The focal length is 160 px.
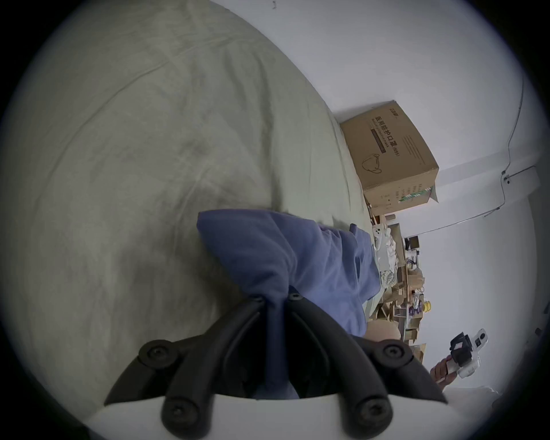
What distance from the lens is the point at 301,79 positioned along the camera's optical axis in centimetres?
54.2

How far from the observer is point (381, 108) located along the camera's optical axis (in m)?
0.813

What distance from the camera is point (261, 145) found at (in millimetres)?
183

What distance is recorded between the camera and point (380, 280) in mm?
757

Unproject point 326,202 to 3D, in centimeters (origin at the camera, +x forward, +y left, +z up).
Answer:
(30.3, -9.8, 3.4)

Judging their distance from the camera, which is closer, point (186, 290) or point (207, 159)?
point (186, 290)

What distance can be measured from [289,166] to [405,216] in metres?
3.285

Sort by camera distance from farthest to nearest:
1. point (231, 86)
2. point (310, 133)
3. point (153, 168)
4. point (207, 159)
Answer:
point (310, 133)
point (231, 86)
point (207, 159)
point (153, 168)

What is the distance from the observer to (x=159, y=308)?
0.231 feet

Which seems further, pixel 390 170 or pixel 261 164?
pixel 390 170

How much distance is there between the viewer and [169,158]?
95mm

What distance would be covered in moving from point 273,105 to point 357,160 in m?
0.854

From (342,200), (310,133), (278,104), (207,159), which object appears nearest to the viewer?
(207,159)

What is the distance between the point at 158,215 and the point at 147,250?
23mm

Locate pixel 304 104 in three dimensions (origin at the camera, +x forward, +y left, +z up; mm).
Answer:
(395, -85, 341)

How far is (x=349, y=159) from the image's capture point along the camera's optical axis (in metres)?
0.771

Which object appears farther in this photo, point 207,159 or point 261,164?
point 261,164

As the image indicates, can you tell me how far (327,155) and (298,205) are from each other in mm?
270

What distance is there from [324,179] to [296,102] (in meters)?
0.220

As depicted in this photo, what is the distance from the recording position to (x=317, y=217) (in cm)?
25.9

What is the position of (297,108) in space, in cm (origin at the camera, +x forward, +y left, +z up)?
(32.8, -5.3, 26.7)

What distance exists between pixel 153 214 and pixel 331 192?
0.337 metres

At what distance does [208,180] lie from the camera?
119mm
